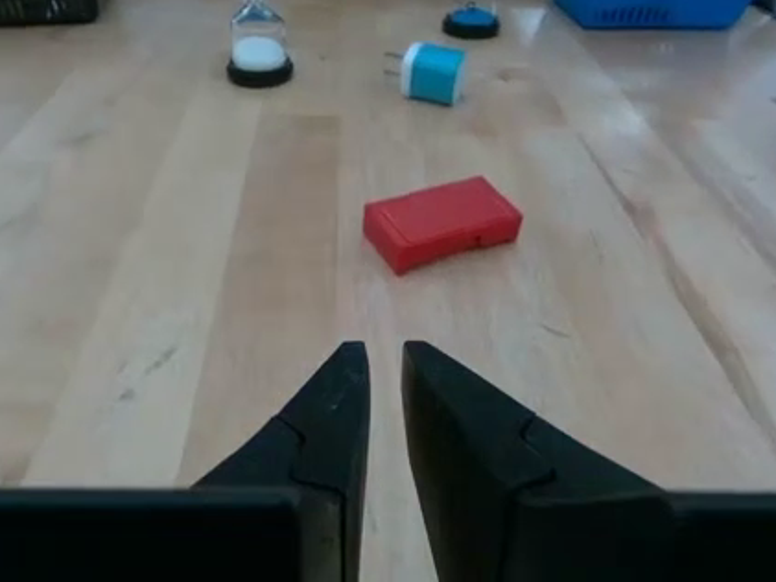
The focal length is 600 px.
> If the camera's near clipping plane were pushed steadily outward, which of the hourglass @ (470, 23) or the red block @ (458, 216) would get clipped first?
the red block
> Taking image rows numbered from the bottom, is the row of the hourglass minus the row of the red block @ (458, 216) positive or negative?
positive
> Starting at the camera, which would the arm touch after the shorter straight move, the red block @ (458, 216) or the hourglass?
the red block
